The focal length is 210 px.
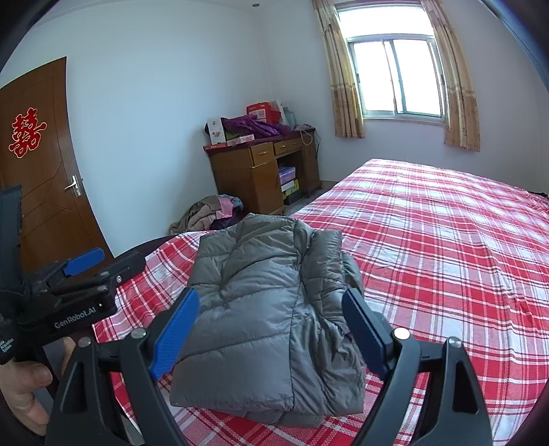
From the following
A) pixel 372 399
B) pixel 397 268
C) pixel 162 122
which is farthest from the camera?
pixel 162 122

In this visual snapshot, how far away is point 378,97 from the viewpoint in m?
1.588

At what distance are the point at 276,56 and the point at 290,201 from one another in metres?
1.885

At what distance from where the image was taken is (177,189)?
177.2cm

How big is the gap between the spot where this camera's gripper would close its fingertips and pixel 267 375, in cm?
10.3

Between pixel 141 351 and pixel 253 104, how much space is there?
258.5 centimetres

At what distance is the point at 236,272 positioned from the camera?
32.0cm

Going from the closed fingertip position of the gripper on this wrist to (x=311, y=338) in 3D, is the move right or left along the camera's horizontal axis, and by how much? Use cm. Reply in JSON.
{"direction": "right", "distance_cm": 4.4}

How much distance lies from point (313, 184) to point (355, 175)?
1.376 m

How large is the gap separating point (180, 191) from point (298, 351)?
1888mm

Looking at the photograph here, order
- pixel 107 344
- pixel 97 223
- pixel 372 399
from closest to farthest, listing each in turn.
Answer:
pixel 107 344, pixel 372 399, pixel 97 223

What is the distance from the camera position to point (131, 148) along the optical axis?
4.475 feet

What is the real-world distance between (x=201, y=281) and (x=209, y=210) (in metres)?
1.467

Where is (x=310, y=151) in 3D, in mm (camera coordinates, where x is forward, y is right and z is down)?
(2186, 468, -929)

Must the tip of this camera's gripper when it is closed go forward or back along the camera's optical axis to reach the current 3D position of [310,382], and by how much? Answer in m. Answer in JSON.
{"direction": "forward", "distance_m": 0.027}

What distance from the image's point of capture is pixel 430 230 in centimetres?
45.6

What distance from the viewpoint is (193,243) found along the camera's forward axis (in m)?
0.605

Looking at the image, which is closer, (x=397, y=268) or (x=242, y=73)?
(x=397, y=268)

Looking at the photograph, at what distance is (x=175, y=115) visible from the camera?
61.13 inches

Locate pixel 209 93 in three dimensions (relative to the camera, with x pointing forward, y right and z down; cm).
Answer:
(170.5, -57.7, -141.0)

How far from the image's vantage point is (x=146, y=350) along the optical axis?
6.5 cm

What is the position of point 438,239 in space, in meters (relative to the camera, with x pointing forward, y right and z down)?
(0.413, 0.437, 0.011)

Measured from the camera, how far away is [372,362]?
0.225ft

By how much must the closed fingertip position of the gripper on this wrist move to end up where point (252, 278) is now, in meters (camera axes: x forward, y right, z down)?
(0.156, -0.022, 0.023)

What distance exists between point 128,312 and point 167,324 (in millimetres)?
416

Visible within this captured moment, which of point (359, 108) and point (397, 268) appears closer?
point (397, 268)

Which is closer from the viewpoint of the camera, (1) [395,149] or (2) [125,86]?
(2) [125,86]
